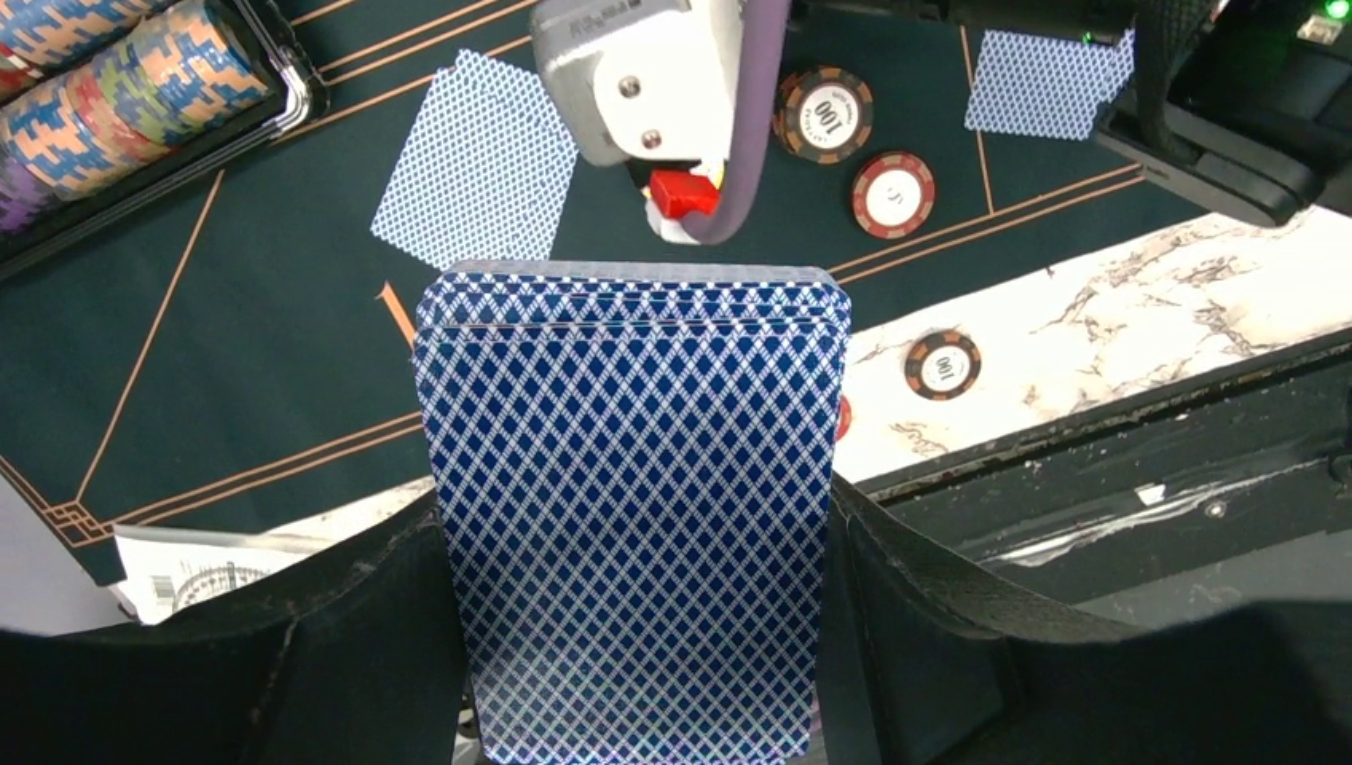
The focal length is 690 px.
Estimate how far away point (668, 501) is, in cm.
10.9
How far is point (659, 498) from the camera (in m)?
0.11
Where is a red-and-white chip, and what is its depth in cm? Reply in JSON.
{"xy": [893, 182], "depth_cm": 33.2}
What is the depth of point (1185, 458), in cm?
42.2
